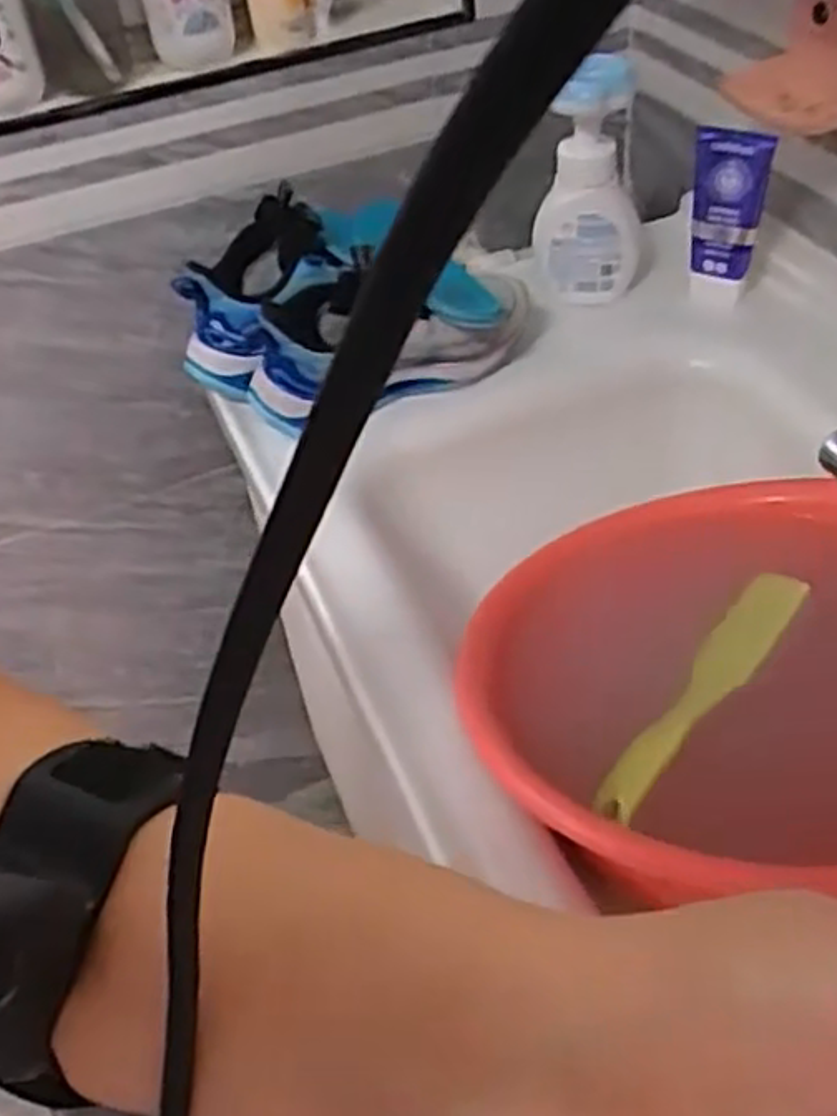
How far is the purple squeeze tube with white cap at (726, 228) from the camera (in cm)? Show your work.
Edge pixels: (739, 130), (703, 305)
True span ~ 14.3 cm
Span in the image = sqrt((739 - 703)**2 + (305 - 130)**2) = 179 px
Focal length ~ 1060 px
Distance from the camera = focal length * true span / span in the image = 1060 * 14.3 / 179 = 84.7 cm
